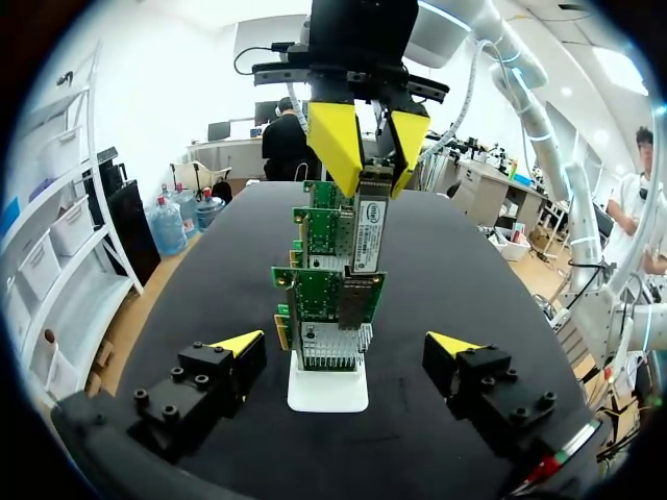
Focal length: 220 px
(1) Say which is nearer to the lens: the optical module at <367, 234> or the spot at pixel <489, 320>.
Solution: The optical module at <367, 234>.
(2) The spot at pixel <465, 328> or the spot at pixel <264, 255>, farther from camera?
Solution: The spot at pixel <264, 255>.
(3) For this image, is the spot at pixel <439, 288> less than 40 cm away from the camera? Answer yes or no.
Solution: Yes.
(4) Which is the more faraway one, the spot at pixel <344, 392> or the spot at pixel <237, 402>?
Solution: The spot at pixel <344, 392>.
(5) Give me the depth of the spot at pixel <347, 149>.
Solution: 9.5 cm.
